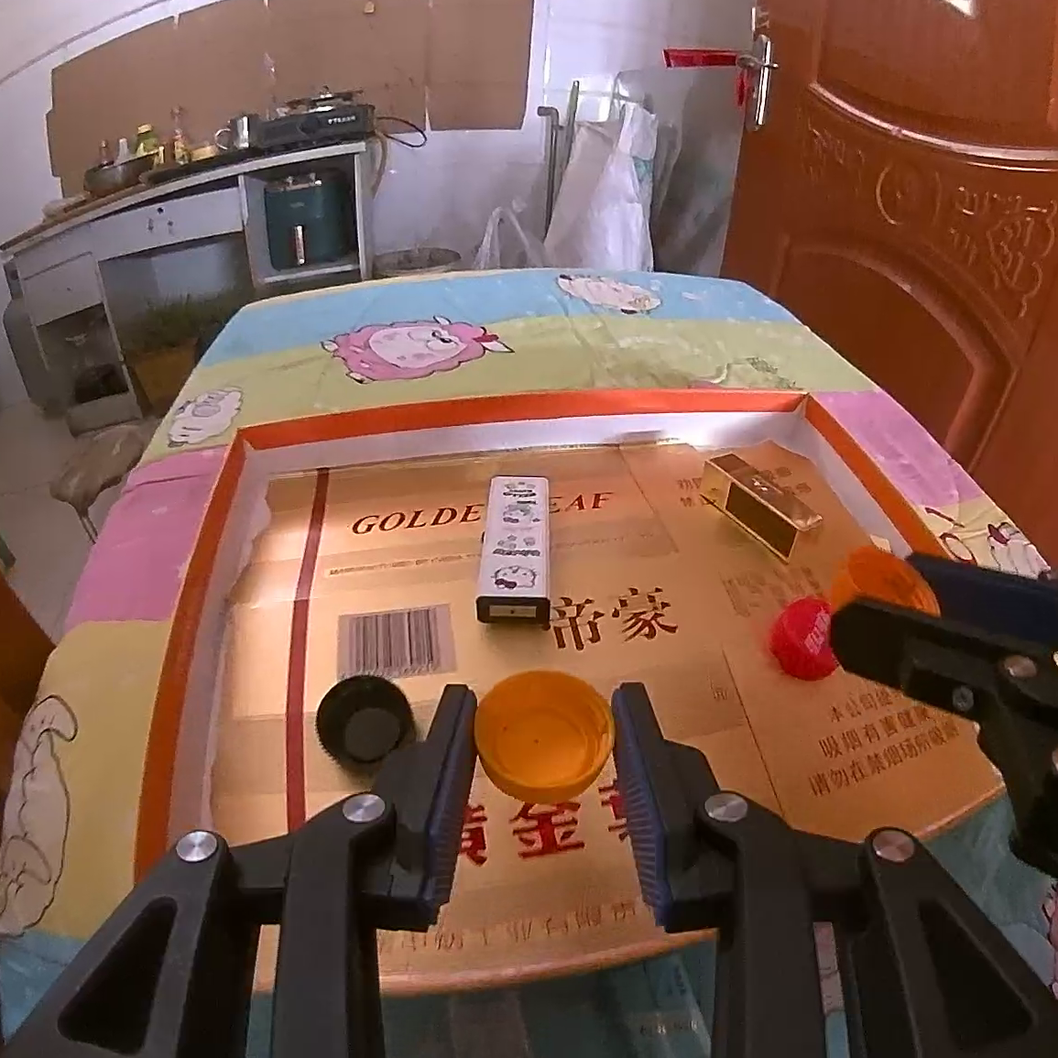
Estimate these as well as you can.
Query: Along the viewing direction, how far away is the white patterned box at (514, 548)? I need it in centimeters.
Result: 20.3 centimeters
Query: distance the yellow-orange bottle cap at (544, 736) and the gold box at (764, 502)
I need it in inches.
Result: 6.0 inches
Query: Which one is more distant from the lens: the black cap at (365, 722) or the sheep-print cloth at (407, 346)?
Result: the sheep-print cloth
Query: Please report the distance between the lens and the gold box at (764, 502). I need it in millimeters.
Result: 223 millimeters
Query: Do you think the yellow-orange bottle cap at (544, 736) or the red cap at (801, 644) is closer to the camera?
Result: the yellow-orange bottle cap
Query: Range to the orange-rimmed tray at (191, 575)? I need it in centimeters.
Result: 17.2 centimeters
